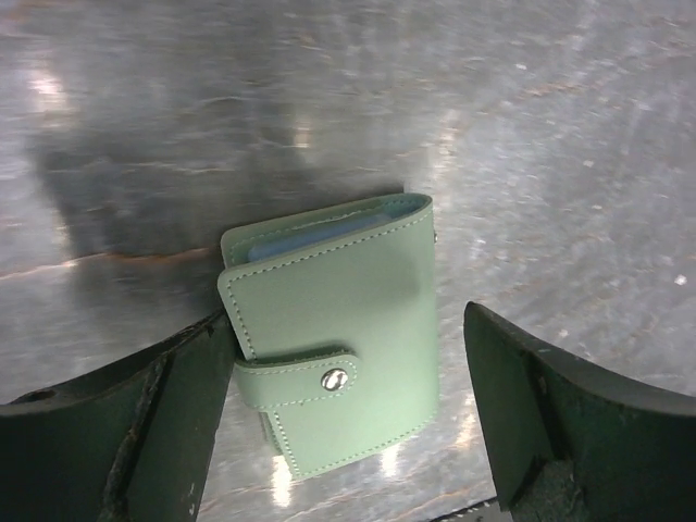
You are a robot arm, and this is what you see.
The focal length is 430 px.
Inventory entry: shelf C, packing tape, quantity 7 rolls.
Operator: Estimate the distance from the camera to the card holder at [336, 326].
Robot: about 14.1 cm
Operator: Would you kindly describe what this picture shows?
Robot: A small green holder with stitched edges and a snap strap stands on a shiny, mottled grey surface, with two dark gripper fingers at the lower left and right.
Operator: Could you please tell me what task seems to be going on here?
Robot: The gripper seems to be getting ready to pick up the green holder, or to have just put it down.
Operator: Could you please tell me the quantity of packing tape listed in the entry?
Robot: The entry lists 7 rolls of packing tape.
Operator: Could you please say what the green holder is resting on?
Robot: The green holder is on a shiny grey surface with a mottled pattern.
